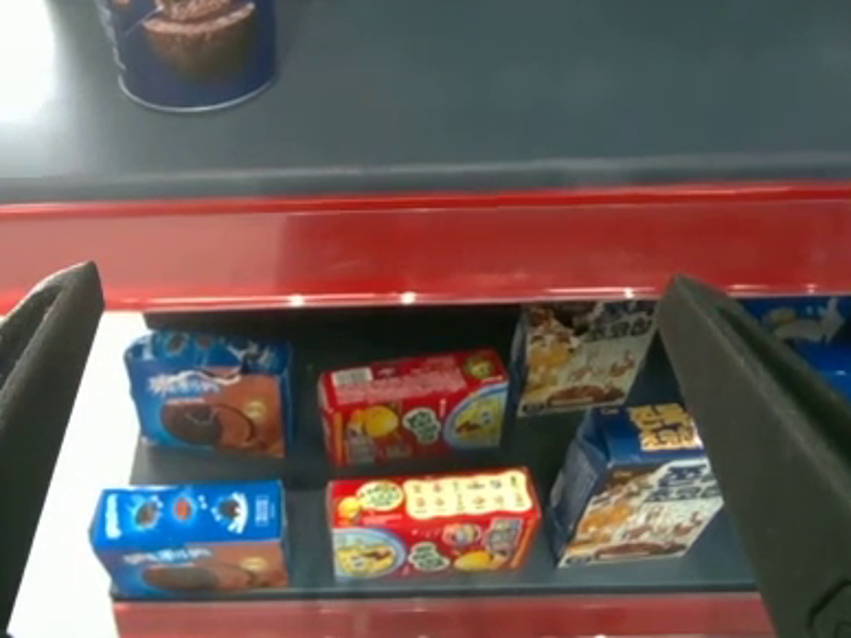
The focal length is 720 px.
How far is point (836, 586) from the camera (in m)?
0.083
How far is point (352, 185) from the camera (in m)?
0.245
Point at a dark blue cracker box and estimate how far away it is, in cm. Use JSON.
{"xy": [187, 538], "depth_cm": 48.8}
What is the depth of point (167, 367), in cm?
57.4
